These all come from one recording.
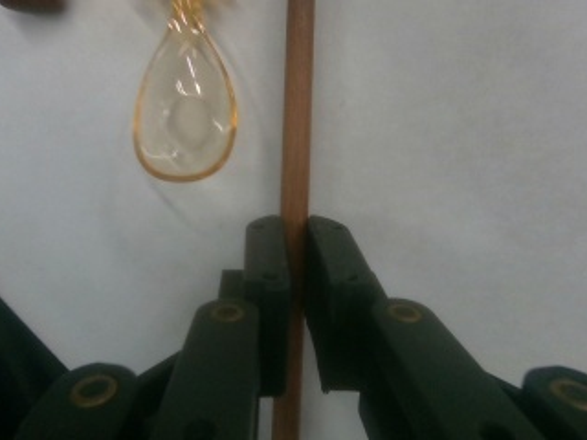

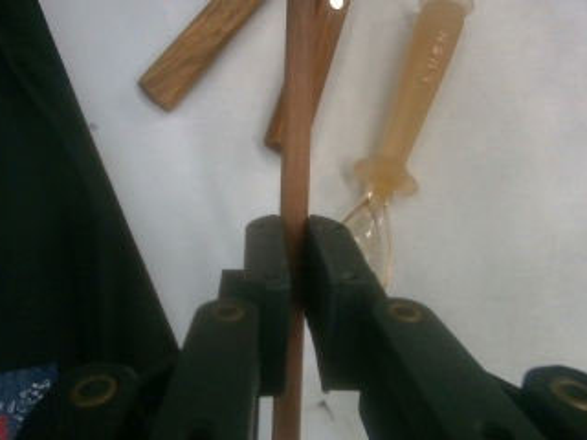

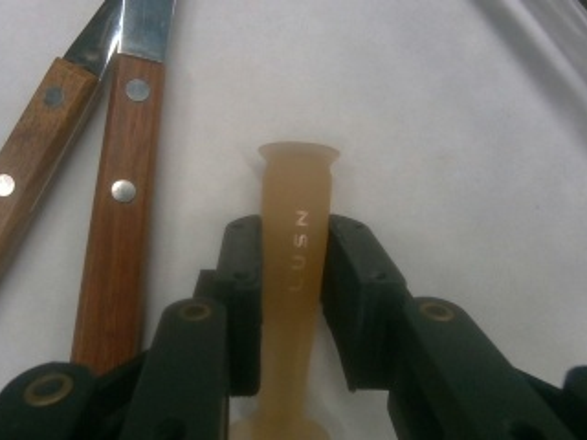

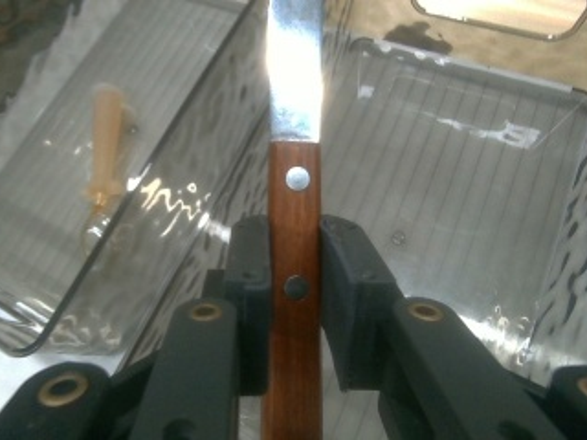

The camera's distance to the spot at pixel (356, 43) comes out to twenty-seven centimetres.
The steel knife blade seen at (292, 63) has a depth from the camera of nine centimetres.
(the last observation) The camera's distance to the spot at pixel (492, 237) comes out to twenty-three centimetres.
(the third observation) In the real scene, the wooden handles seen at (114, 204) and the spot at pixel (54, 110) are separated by three centimetres, point to point.
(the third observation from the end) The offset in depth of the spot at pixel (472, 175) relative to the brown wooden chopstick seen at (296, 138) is nine centimetres.
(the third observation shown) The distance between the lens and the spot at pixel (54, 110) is ten centimetres.
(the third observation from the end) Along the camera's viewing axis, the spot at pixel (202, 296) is sixteen centimetres out.
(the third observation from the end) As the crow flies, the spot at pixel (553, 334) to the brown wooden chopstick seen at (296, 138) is sixteen centimetres.
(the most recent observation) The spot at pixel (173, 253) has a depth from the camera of twenty-two centimetres.
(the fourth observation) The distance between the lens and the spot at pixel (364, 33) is twenty-seven centimetres.
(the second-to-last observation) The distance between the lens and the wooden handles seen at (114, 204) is ten centimetres.
